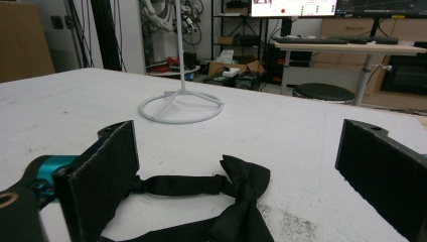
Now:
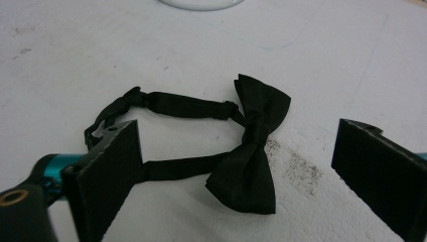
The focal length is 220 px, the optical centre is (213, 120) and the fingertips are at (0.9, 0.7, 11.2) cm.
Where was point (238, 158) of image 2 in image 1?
[234, 214]
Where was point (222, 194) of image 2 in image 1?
out of view
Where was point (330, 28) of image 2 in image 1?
[287, 123]
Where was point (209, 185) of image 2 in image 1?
[211, 235]
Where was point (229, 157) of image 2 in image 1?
[225, 213]
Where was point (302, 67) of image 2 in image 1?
[273, 149]
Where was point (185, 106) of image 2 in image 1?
[180, 184]
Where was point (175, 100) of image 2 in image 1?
[171, 180]
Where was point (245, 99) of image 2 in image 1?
[231, 172]
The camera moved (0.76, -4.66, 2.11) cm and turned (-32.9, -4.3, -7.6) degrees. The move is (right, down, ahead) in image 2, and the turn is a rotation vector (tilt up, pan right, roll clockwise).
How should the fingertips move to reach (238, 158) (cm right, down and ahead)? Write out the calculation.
Same point in image 1: (234, 214)
Lens distortion: small
Corrected for the turn = (234, 214) rotated by (32.9, 4.3, 7.6) degrees = (245, 86)
Parallax in y = 86 - 158 = -72 px
Pixels from centre = 86 - 120 = -34 px
Depth = (focal length * move down - pixels from centre * move ahead) / parallax = (220 * (-4.66) - (-34) * 2.11) / (-72) = (-1025.2 - (-71.74)) / (-72) = -953.46 / (-72) = 13.2 cm
Right of the camera = (x - centre x) * depth / focal length = (238 - 213) * 13.2 / 220 = 1.5 cm
Down from the camera = (y - centre y) * depth / focal length = (158 - 120) * 13.2 / 220 = 2.3 cm
Offset = (right, down, depth) - fingertips = (1.5, 2.3, 13.2) - (0.9, 0.7, 11.2) = (0.6, 1.6, 2.0) cm
Between the fingers? no
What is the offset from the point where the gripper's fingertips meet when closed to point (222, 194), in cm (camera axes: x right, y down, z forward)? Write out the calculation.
Same point in image 1: out of view, so can't triangulate
Depth by eye ≈ 12.0 cm
Right of the camera = (x - centre x) * depth / focal length = (222 - 213) * 12.0 / 220 = 0.5 cm
Down from the camera = (y - centre y) * depth / focal length = (194 - 120) * 12.0 / 220 = 4.0 cm
Offset = (right, down, depth) - fingertips = (0.5, 4.0, 12.0) - (0.9, 0.7, 11.2) = (-0.4, 3.3, 0.8) cm
Between the fingers? no
